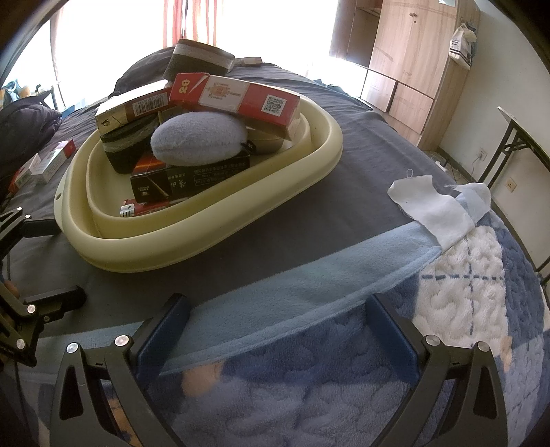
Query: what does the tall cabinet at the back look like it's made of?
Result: wood or wood-look board
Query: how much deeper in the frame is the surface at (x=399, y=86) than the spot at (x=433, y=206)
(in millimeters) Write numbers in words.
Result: one thousand sixty-two millimetres
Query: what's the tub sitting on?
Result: a bed with dark fabric on it
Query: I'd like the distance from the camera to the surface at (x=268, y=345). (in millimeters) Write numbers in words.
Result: eighty-eight millimetres
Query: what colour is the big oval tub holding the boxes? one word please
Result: cream
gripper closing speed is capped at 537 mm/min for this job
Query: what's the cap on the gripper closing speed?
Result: the gripper closing speed is capped at 537 mm/min.
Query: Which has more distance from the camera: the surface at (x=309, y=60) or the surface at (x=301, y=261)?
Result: the surface at (x=309, y=60)
